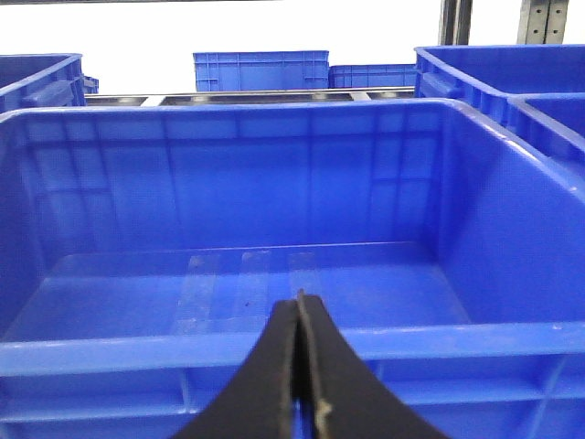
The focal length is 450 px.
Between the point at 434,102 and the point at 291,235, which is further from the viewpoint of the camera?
the point at 291,235

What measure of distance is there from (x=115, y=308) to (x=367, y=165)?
0.27 meters

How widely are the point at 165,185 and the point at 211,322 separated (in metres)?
0.15

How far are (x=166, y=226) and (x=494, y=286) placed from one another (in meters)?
0.31

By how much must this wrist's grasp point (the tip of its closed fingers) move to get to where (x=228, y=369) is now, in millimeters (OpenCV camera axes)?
(-25, 27, 49)

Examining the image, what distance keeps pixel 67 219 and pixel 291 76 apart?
84.4cm

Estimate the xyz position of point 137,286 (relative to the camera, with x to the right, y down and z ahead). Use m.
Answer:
(-0.151, 0.073, 0.429)

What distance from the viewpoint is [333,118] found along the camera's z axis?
41.7cm

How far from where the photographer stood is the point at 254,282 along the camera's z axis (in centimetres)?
42.9

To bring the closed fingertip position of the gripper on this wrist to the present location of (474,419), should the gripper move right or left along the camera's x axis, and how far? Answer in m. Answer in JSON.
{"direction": "right", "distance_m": 0.076}

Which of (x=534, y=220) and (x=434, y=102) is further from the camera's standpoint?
(x=434, y=102)

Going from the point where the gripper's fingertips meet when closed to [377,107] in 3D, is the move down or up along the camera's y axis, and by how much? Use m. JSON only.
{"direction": "up", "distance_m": 0.126}

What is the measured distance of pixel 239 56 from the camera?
3.816ft

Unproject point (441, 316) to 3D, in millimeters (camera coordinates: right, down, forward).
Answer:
(123, 90, 380)

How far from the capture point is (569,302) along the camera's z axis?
0.25m

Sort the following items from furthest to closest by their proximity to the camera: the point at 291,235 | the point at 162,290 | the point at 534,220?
1. the point at 291,235
2. the point at 162,290
3. the point at 534,220

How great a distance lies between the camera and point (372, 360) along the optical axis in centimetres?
16.3

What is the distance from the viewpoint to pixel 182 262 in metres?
0.46

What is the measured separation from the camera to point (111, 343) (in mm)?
159

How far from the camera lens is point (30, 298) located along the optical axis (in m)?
0.41

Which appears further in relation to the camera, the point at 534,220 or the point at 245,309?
the point at 245,309

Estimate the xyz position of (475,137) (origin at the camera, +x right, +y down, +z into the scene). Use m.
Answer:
(0.145, -0.058, 0.364)

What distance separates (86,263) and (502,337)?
16.45 inches

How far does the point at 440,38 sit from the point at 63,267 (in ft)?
4.23

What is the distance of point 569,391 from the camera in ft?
0.59

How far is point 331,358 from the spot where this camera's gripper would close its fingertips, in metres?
0.03

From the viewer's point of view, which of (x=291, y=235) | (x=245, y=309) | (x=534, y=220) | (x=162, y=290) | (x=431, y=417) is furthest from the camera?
(x=291, y=235)
